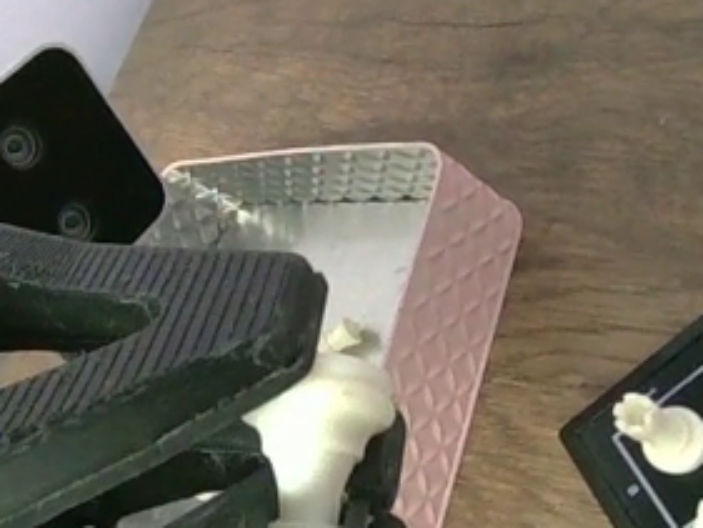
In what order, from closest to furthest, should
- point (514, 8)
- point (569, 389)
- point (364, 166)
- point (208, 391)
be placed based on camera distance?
point (208, 391), point (569, 389), point (364, 166), point (514, 8)

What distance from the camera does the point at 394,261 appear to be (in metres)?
0.39

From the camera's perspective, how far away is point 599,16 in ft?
1.24

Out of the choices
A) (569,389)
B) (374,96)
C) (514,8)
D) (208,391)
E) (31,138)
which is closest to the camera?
(208,391)

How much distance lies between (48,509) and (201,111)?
472 millimetres

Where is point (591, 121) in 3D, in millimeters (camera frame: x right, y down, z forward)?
(87, -52, 359)

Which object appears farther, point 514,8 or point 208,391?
point 514,8

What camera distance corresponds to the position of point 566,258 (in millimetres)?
342

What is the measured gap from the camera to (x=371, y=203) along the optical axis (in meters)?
0.42

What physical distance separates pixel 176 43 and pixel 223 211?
0.593ft

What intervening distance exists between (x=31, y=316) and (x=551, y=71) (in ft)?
0.99

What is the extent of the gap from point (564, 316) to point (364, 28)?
0.20 m

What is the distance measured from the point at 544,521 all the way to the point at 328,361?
225 mm

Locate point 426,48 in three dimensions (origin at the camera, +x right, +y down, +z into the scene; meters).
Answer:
(0.033, -0.097, 0.438)

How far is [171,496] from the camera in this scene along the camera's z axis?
130 mm

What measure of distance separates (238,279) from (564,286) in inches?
9.95

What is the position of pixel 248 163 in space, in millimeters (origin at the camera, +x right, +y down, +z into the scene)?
(-44, -43, 416)

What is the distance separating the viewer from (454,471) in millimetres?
335

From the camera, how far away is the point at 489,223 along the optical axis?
345 mm

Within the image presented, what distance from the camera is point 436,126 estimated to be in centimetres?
41.2

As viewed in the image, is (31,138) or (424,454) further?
(424,454)

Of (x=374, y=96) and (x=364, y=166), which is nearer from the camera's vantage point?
(x=364, y=166)

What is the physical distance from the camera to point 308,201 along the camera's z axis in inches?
17.25
